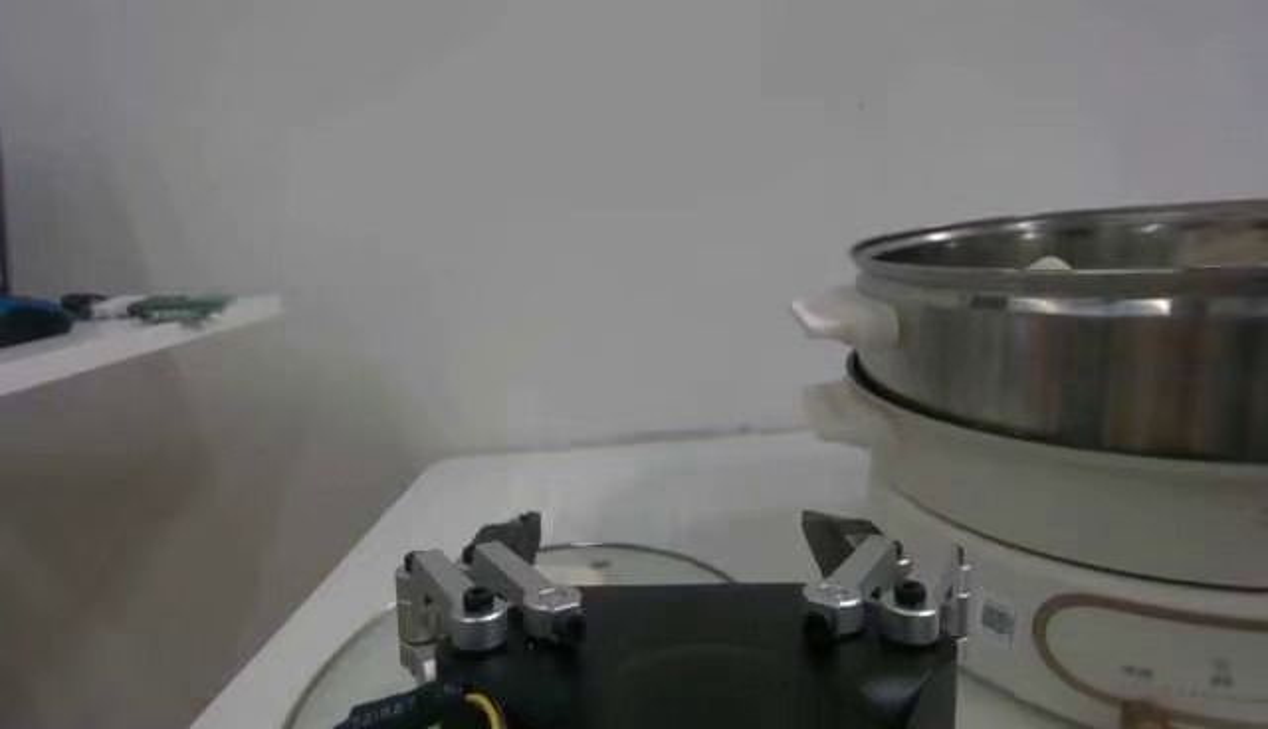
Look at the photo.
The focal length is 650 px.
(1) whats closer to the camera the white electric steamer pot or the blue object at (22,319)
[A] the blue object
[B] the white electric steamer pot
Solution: B
